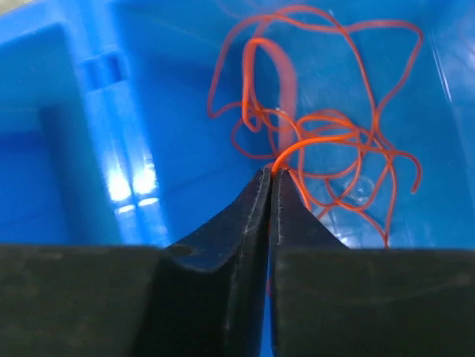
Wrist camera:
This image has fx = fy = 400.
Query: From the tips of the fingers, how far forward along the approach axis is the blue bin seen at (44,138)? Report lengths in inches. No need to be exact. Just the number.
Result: 4
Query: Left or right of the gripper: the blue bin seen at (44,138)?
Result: left
